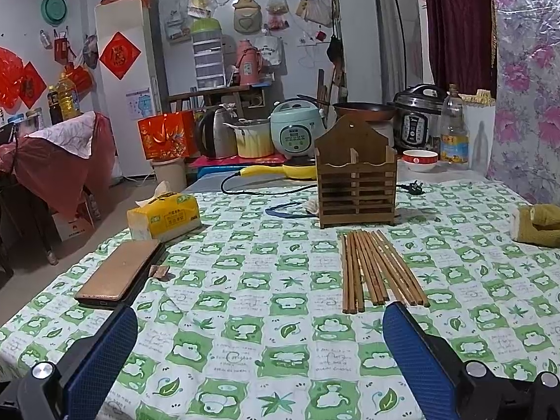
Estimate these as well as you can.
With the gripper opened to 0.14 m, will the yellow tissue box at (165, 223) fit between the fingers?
Yes
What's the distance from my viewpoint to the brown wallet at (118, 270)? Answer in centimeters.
About 41.2 cm
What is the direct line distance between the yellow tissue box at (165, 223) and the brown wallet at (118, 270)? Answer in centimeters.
About 14.4 cm
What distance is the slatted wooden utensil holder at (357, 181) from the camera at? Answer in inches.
About 20.3 in
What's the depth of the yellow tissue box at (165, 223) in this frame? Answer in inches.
About 20.9 in
